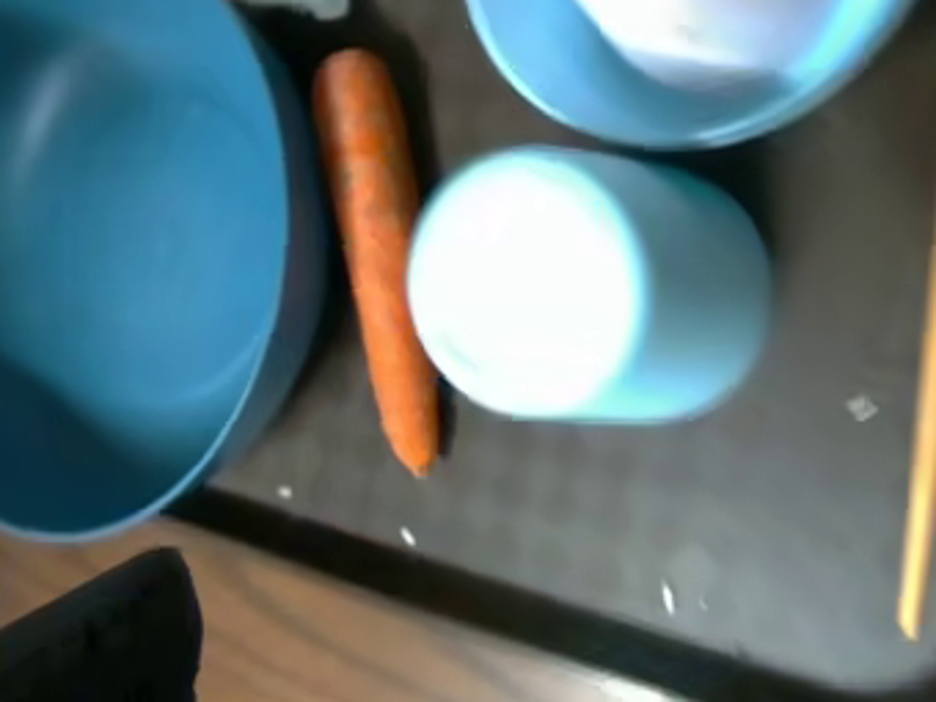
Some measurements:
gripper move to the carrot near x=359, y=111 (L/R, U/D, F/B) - 7cm left, then 1cm up, then 21cm forward.
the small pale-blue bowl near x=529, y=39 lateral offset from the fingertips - 2cm left.
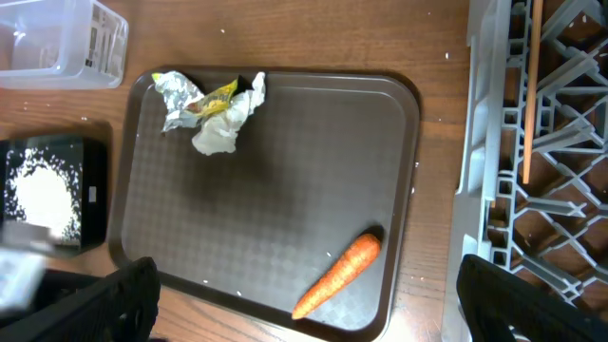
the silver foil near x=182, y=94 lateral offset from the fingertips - 16cm left.
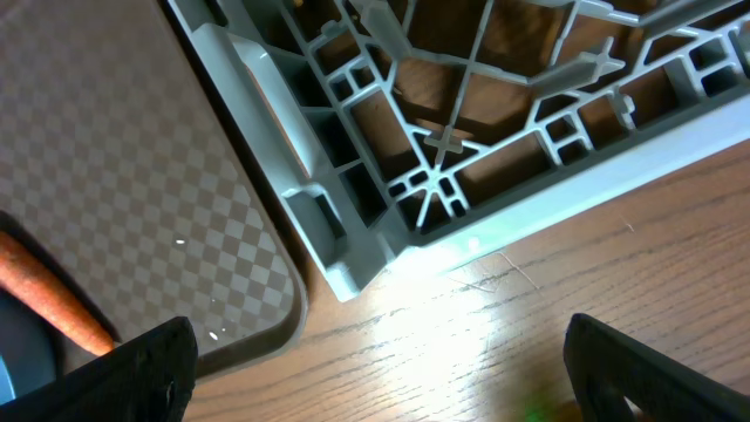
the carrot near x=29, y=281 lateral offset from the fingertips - 25cm left.
